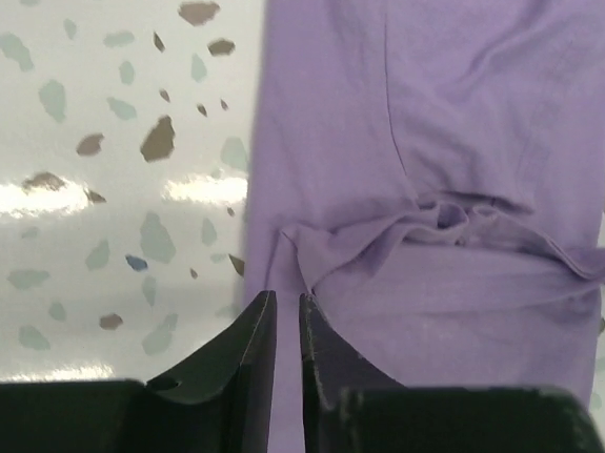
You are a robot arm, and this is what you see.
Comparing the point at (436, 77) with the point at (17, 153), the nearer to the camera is the point at (17, 153).
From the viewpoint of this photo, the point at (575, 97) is 29cm away.
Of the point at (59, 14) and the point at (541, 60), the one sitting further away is the point at (541, 60).
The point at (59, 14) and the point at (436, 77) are 21cm apart.
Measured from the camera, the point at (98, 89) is 20cm away.
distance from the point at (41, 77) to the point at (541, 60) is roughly 30cm
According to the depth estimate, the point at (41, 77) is 20cm from the camera.
